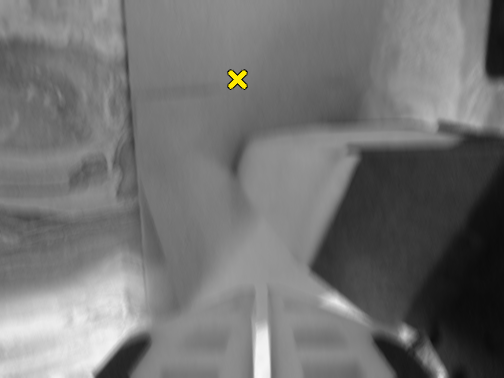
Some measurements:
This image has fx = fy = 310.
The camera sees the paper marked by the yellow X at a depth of 9.2 cm.
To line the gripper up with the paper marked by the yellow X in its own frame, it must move 6.2 cm up.
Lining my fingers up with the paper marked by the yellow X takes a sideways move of 0.7 cm to the left.
